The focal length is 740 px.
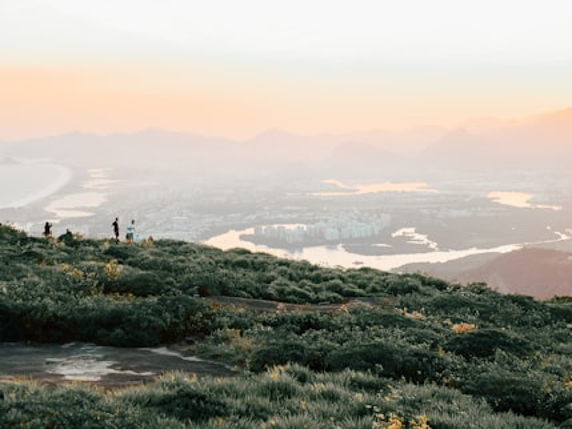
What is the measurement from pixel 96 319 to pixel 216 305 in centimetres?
468

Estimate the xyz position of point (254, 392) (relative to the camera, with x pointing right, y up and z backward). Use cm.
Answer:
(-52, -298, -1241)

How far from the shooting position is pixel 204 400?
449 inches

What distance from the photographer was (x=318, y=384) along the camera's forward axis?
1302 centimetres

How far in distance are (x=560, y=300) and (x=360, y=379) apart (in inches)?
918

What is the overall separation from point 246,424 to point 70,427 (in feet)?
8.02

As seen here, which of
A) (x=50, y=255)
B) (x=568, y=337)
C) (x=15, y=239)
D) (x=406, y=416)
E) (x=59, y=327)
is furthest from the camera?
(x=15, y=239)

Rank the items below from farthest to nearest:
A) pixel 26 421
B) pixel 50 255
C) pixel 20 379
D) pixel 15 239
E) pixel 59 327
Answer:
pixel 15 239 > pixel 50 255 > pixel 59 327 > pixel 20 379 > pixel 26 421

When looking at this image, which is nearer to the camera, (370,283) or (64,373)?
(64,373)

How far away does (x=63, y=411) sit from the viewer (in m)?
9.24

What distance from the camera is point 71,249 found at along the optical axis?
103 ft

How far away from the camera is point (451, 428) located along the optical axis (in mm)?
10632

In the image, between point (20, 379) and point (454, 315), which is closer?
point (20, 379)

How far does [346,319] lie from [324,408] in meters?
9.44

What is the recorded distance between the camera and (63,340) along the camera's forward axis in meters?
17.3

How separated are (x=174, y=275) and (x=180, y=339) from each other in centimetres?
736

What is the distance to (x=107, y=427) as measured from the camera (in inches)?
356

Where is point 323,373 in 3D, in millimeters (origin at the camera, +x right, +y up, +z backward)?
(759, -3168, -14643)

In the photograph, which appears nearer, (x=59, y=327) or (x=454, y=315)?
(x=59, y=327)

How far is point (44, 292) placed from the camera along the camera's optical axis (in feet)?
65.9

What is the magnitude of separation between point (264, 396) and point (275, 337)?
210 inches

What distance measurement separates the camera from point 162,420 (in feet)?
33.1

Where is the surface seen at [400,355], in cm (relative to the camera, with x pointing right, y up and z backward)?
(258, -315, -1639)
